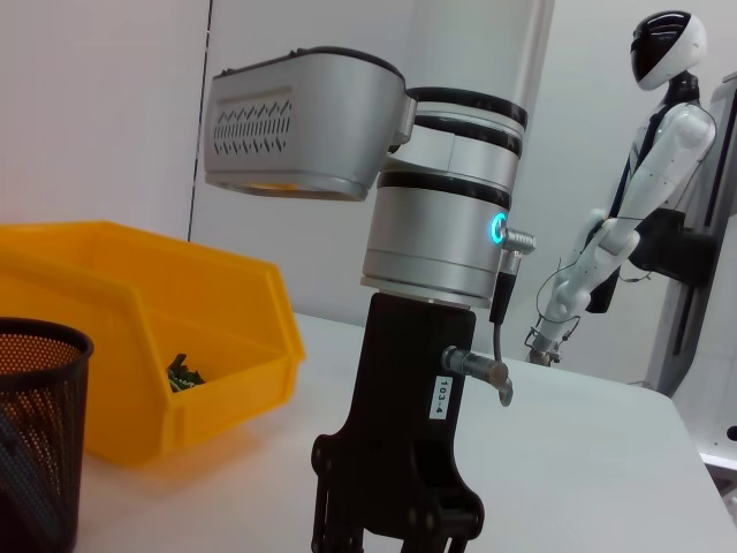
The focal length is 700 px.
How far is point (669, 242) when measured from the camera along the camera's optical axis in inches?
79.10

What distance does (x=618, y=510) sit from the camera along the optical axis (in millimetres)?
471

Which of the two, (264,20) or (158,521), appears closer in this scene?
(158,521)

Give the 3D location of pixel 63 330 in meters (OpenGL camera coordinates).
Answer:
(-0.150, -0.025, -0.357)

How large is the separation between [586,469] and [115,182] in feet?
1.722

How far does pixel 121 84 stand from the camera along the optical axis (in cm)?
70.9

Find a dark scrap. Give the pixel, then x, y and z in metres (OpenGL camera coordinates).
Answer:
(182, 371), at (-0.133, -0.068, -0.524)

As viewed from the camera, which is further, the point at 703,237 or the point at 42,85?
the point at 703,237

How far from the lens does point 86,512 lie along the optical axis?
37.9 cm

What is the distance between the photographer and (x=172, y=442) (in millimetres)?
411

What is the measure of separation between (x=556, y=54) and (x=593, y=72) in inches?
4.80

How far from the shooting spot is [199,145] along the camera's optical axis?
0.876 m

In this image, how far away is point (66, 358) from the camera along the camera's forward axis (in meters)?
0.354

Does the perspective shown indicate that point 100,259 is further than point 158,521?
Yes

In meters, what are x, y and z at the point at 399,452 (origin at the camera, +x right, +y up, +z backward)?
(0.014, -0.063, -0.257)

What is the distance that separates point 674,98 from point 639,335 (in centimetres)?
78.6

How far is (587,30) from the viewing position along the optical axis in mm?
2126

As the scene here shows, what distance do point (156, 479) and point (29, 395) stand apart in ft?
0.473
